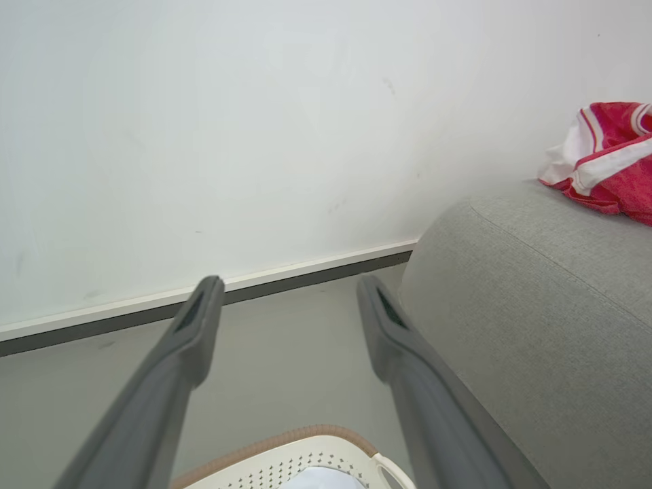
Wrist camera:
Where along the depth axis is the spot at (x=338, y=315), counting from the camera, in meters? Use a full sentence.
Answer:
From the viewpoint of this photo, the spot at (x=338, y=315) is 0.741 m away.
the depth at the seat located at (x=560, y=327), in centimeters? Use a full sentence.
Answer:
From where the picture was taken, the seat located at (x=560, y=327) is about 39.3 cm away.
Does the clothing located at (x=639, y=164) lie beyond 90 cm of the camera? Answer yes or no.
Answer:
no
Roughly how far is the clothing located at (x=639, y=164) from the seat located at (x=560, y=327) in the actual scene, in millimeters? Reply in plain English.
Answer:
Straight-line distance, the clothing located at (x=639, y=164) to the seat located at (x=560, y=327): 215 mm.
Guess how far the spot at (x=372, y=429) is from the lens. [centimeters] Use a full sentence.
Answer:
From the lens, the spot at (x=372, y=429) is about 54.3 cm away.
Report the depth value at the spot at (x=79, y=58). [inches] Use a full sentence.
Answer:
The spot at (x=79, y=58) appears at a camera distance of 14.8 in.
